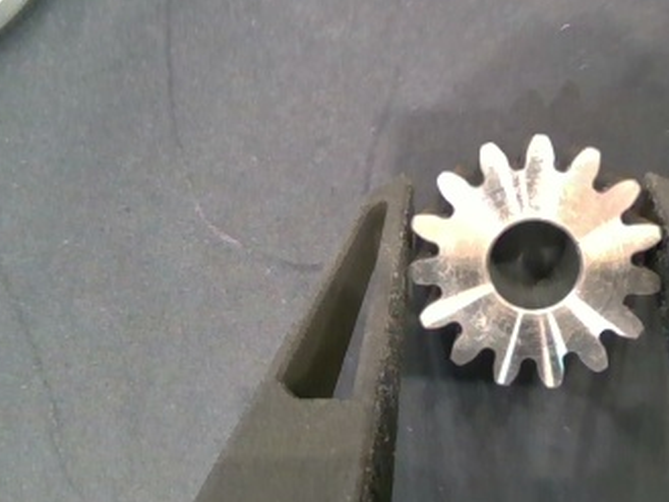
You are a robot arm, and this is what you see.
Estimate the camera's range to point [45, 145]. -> 0.157 m.
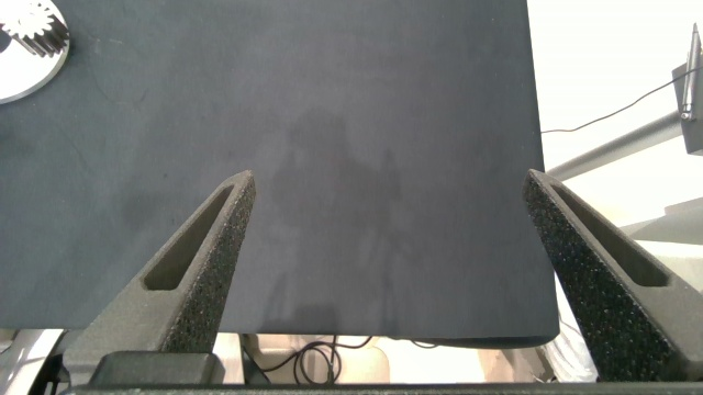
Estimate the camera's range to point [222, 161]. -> 0.353 m.
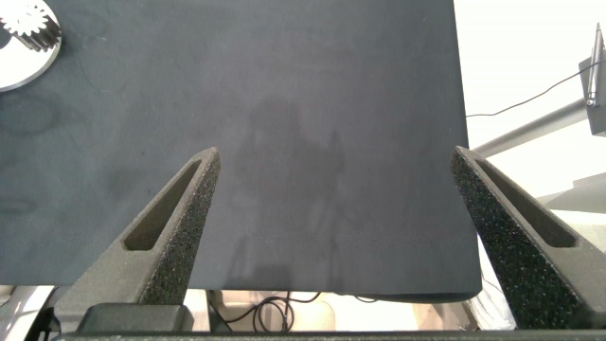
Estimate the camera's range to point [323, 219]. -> 0.356 m.
